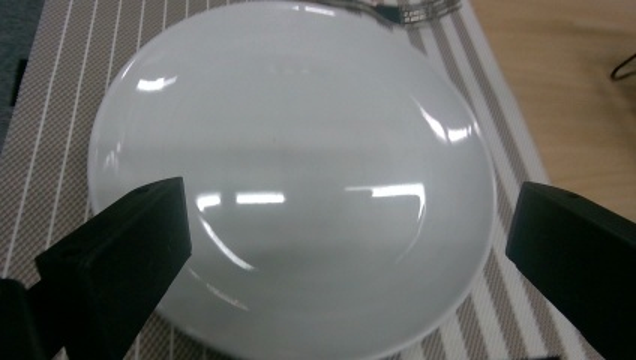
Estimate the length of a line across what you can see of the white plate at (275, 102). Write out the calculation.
Physical span ≈ 19.5 cm
Edge pixels: (89, 180), (492, 180)
Apparent span = 492 - 89 = 403 px
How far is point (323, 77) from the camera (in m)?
0.201
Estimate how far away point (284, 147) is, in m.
0.177
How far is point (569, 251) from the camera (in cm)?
7.2
